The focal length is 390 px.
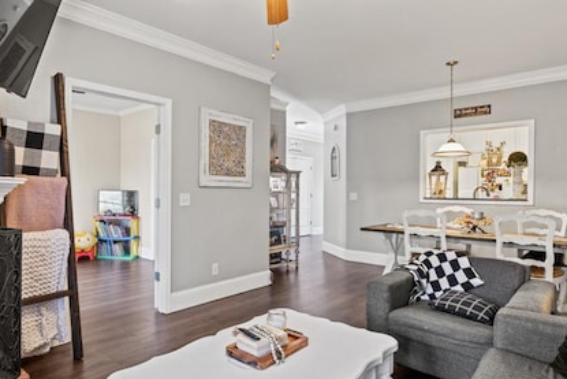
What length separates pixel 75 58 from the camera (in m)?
2.86

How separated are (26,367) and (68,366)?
27 cm

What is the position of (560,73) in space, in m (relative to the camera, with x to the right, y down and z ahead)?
(3.11, -1.31, 4.92)

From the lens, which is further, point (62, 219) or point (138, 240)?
point (138, 240)

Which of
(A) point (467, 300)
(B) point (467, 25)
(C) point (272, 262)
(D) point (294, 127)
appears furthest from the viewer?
(D) point (294, 127)

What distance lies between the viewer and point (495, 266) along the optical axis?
2705 millimetres

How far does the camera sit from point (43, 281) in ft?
7.89

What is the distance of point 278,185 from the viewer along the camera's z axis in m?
5.61

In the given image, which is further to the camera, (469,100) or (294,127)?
(294,127)

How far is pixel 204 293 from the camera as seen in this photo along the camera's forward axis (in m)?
3.84

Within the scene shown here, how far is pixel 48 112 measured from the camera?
105 inches

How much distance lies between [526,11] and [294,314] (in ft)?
9.87

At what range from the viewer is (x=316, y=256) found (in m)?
6.96

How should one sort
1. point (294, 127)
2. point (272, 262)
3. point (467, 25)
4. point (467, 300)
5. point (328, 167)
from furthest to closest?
point (294, 127), point (328, 167), point (272, 262), point (467, 25), point (467, 300)

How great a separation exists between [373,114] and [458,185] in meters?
1.64

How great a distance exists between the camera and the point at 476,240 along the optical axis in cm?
402

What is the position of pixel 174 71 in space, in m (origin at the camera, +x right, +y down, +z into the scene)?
(-1.06, -1.12, 3.63)

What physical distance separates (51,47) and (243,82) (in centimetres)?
213

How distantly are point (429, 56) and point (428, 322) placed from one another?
3012 millimetres

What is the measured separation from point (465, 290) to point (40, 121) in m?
3.16

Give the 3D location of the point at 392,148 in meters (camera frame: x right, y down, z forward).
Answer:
(1.62, -0.61, 6.19)

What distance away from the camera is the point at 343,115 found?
672 centimetres
